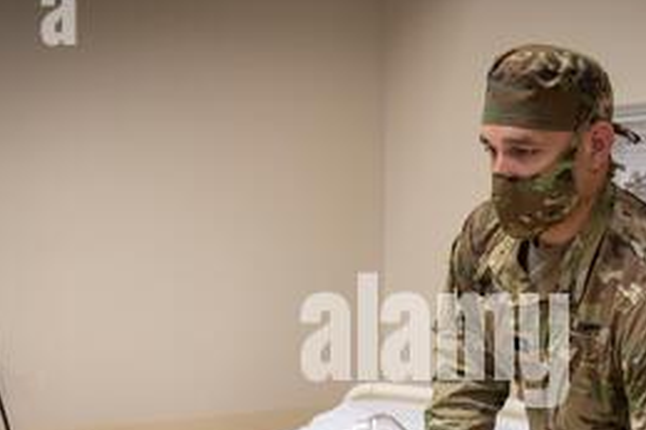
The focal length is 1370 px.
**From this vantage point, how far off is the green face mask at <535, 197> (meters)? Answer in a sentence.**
The camera sees the green face mask at <535, 197> at a depth of 2.373m.

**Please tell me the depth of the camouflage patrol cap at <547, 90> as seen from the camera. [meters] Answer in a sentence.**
The camouflage patrol cap at <547, 90> is at a depth of 2.307m.

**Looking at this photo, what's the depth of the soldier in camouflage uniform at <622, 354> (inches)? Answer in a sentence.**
The camera sees the soldier in camouflage uniform at <622, 354> at a depth of 92.9in.

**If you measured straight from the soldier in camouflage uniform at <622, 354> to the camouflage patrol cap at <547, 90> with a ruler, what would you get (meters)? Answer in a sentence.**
The Euclidean distance from the soldier in camouflage uniform at <622, 354> to the camouflage patrol cap at <547, 90> measures 0.465m.

